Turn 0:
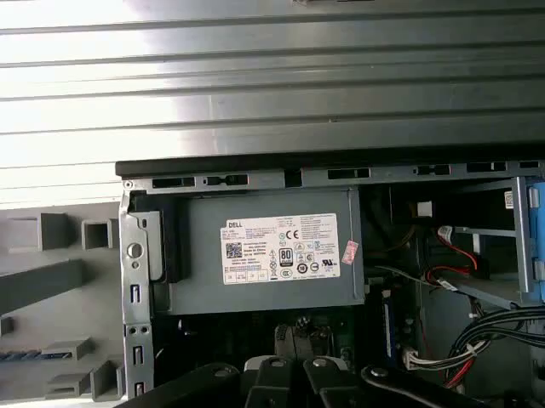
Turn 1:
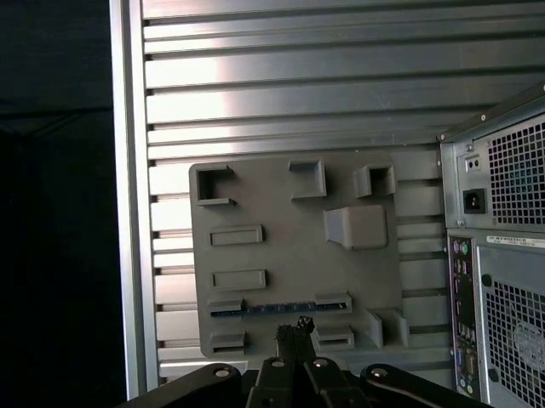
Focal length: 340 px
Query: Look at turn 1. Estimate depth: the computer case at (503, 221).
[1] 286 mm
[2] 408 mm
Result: [1] 286 mm
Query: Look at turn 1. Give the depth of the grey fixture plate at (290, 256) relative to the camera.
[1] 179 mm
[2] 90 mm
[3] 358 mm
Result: [3] 358 mm
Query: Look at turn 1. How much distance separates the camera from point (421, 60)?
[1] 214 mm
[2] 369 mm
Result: [2] 369 mm
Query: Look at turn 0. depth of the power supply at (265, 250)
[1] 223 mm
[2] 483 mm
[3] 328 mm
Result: [1] 223 mm
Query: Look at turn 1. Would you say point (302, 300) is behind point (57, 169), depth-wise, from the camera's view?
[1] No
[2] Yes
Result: [1] No
